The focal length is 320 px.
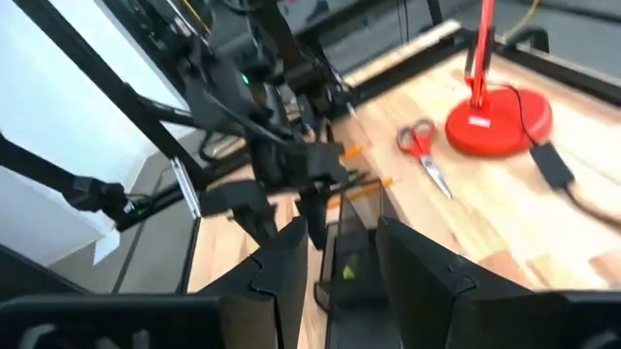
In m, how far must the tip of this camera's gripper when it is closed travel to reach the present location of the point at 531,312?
0.07

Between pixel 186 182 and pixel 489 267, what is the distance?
25.38 inches

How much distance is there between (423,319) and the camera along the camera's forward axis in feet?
0.24

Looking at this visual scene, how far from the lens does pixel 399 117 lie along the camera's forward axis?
0.65 meters

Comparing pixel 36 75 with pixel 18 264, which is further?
pixel 36 75

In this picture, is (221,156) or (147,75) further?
(147,75)

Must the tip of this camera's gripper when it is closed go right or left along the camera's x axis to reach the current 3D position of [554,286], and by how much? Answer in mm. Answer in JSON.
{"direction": "right", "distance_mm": 231}

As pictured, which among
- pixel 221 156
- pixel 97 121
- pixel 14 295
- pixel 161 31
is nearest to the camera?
pixel 221 156

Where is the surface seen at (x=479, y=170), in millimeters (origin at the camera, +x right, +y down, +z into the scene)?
(239, -8, 461)

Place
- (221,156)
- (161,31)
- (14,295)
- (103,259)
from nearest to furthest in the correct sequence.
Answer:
(221,156)
(14,295)
(103,259)
(161,31)

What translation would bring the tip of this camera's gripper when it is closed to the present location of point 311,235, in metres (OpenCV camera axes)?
(-0.017, 0.056, 0.281)

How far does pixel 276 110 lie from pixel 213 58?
0.08 m

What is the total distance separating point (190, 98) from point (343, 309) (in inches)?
12.10

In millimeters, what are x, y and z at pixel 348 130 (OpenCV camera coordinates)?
(71, -99, 698)

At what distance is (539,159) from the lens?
1.323 ft

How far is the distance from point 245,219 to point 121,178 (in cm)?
335.5

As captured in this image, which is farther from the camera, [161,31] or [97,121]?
[161,31]

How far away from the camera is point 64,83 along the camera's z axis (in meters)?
2.76

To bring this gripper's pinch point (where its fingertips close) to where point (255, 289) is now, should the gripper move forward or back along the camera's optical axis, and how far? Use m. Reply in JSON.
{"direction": "back", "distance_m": 0.051}

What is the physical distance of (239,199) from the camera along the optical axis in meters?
0.30

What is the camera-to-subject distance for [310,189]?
1.270ft

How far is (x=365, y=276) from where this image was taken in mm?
420

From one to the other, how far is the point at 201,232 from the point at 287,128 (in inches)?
16.81

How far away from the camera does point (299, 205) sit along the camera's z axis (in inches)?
15.95

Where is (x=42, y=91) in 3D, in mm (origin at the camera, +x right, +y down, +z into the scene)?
(-2305, -702, 2611)

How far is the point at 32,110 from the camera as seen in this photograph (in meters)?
2.54

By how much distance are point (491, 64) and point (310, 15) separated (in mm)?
570
